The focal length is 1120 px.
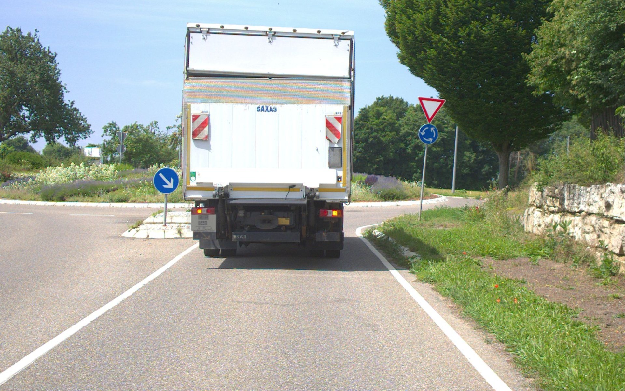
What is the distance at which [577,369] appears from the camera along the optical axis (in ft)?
27.7

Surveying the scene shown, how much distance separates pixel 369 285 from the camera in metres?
15.0

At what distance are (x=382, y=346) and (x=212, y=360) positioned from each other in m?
1.68

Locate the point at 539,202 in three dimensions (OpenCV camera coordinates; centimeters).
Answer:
(462, 22, 2246)

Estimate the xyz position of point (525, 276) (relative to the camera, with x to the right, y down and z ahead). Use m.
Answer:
(3.23, 1.26, 16.71)

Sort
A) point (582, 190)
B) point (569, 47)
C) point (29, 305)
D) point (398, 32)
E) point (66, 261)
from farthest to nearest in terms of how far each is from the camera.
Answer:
point (398, 32) → point (569, 47) → point (582, 190) → point (66, 261) → point (29, 305)

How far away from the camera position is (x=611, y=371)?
8.01 metres

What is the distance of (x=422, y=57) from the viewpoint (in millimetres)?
33805

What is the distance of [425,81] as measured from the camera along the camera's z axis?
32977mm

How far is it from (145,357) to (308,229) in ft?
27.2

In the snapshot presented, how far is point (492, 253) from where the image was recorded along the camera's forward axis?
62.3 ft

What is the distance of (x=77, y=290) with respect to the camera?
1370 centimetres

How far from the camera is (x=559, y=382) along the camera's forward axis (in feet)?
26.5

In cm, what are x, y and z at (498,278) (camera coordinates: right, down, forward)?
(256, 117, 1516)

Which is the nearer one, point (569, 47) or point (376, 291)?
point (376, 291)

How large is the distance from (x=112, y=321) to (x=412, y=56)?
25.0 metres

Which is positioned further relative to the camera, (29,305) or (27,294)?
(27,294)

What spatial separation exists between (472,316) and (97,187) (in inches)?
1369

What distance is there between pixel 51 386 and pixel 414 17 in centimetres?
2718

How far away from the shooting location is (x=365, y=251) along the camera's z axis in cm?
2107

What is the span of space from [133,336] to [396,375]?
109 inches

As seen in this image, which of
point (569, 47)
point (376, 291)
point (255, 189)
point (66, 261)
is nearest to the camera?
point (376, 291)

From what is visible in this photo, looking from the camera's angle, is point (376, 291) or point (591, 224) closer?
point (376, 291)
